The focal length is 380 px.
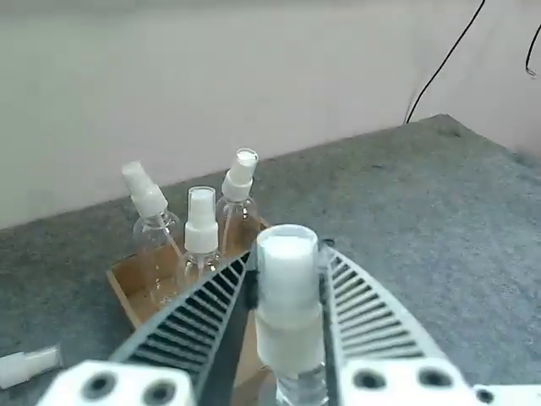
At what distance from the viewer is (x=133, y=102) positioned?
1.388 feet

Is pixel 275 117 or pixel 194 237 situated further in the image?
pixel 275 117

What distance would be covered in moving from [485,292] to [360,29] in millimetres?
367

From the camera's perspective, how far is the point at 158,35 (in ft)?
1.309

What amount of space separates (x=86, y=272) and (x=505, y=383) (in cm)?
38.3

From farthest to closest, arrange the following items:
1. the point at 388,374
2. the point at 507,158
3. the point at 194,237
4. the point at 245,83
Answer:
the point at 507,158 → the point at 245,83 → the point at 194,237 → the point at 388,374

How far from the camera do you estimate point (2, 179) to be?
1.300 ft

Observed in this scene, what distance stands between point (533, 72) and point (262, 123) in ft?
2.064

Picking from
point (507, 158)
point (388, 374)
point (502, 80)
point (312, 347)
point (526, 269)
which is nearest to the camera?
point (388, 374)

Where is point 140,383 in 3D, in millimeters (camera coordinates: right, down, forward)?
(-24, 33, 71)

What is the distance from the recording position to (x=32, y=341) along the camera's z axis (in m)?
0.316

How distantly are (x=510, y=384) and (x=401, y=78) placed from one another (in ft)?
1.526

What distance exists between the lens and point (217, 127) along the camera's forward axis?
49.3 cm

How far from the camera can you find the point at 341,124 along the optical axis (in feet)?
1.991

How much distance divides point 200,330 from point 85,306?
302mm

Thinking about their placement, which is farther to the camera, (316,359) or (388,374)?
(316,359)

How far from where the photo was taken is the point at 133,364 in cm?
7.9

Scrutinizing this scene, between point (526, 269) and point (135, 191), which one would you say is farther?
point (526, 269)

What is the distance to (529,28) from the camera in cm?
69.9

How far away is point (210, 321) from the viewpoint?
3.73 inches

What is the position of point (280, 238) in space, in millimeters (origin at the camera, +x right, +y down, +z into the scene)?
(3, 11, 117)

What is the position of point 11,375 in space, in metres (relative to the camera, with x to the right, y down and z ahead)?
(-0.189, 0.126, 0.277)

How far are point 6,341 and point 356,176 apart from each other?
1.422 feet
